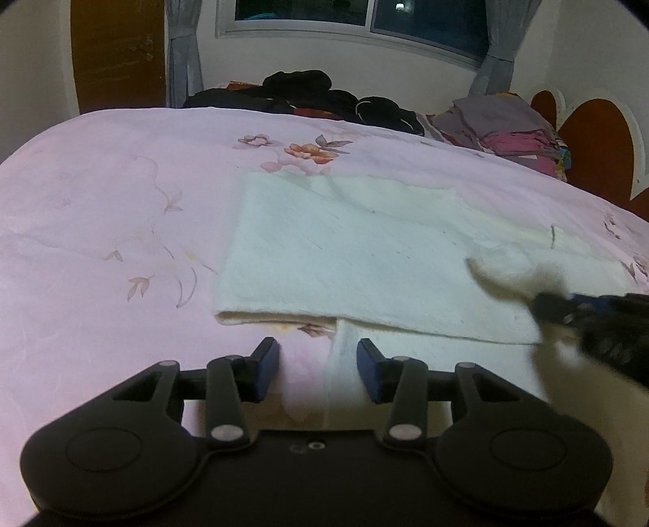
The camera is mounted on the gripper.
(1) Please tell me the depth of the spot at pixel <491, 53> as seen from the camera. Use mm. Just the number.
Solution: 1194
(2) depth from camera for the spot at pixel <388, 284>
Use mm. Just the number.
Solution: 199
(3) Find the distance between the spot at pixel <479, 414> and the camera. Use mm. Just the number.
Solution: 62
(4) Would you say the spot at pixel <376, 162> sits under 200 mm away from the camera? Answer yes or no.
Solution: No
